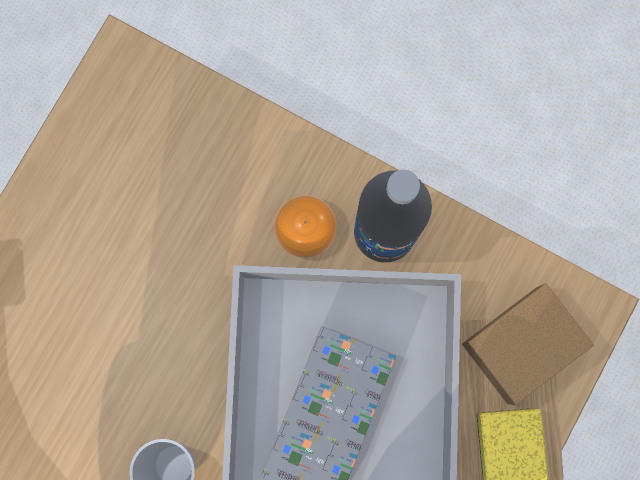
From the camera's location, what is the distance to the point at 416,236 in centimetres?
107.7

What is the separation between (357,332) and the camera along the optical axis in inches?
48.68

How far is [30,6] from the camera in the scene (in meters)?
2.016

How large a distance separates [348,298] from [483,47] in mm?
924

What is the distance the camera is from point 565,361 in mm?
1175

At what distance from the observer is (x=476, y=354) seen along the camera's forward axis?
1.183 metres

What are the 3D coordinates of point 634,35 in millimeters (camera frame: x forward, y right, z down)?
(2002, 612, -398)

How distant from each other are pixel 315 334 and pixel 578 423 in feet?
2.798

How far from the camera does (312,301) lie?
1.242 meters

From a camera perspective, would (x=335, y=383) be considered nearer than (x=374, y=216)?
No

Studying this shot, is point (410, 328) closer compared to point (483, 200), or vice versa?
point (410, 328)

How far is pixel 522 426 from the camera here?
1.189m

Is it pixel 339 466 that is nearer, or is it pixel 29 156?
pixel 339 466

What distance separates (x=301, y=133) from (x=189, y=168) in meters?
0.145

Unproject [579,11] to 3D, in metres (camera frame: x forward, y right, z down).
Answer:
(2.009, 0.507, -0.446)

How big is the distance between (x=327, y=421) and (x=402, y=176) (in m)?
0.358

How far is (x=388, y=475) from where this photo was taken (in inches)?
47.77
